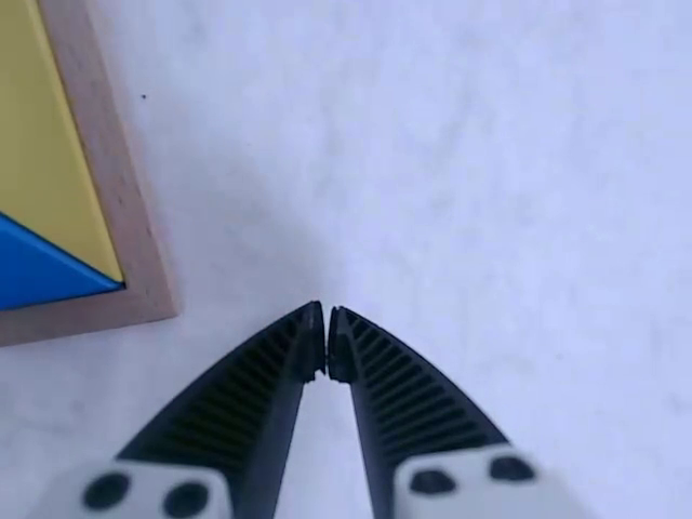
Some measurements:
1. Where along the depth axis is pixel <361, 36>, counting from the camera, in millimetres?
Close to 111 mm.
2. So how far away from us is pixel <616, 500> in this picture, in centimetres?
Around 14.1 cm.
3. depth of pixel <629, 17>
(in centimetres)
That's 10.9 cm.
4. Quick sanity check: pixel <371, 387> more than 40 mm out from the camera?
Yes.
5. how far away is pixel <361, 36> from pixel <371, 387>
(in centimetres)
Approximately 7.7 cm.
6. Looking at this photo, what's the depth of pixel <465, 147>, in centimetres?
Roughly 11.6 cm.
